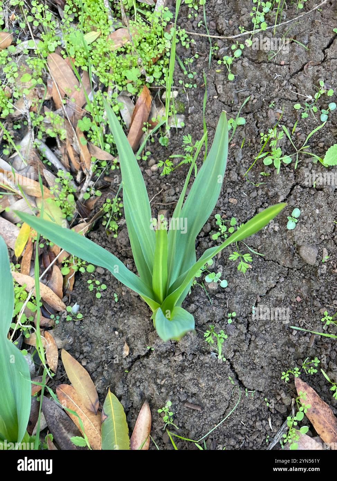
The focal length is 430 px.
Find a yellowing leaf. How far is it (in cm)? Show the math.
Pixel: (81, 382)
Edges: (62, 349), (96, 413)
Size in pixels = √((96 − 62)² + (413 − 349)²) = 72 px
Physical size ≈ 8.1 cm
Distance = focal length × physical size ÷ size in pixels = 430 × 8.1 ÷ 72 = 48.4 cm
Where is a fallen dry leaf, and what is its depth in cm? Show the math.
Pixel: (83, 414)
Edges: (60, 384), (100, 448)
Size in pixels = √((100 − 60)² + (448 − 384)²) = 75 px
Physical size ≈ 8.4 cm
Distance = focal length × physical size ÷ size in pixels = 430 × 8.4 ÷ 75 = 48.2 cm
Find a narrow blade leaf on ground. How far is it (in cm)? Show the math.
Pixel: (114, 425)
Edges: (109, 388), (117, 449)
Size in pixels = √((117 − 109)² + (449 − 388)²) = 62 px
Physical size ≈ 6.6 cm
Distance = focal length × physical size ÷ size in pixels = 430 × 6.6 ÷ 62 = 45.8 cm
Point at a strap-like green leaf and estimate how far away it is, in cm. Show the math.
Pixel: (134, 200)
Edges: (106, 103), (149, 282)
Size in pixels = √((149 − 106)² + (282 − 103)²) = 184 px
Physical size ≈ 18.8 cm
Distance = focal length × physical size ÷ size in pixels = 430 × 18.8 ÷ 184 = 43.9 cm
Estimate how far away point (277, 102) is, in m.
0.555
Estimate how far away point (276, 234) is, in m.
0.517
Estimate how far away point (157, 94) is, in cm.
58.3
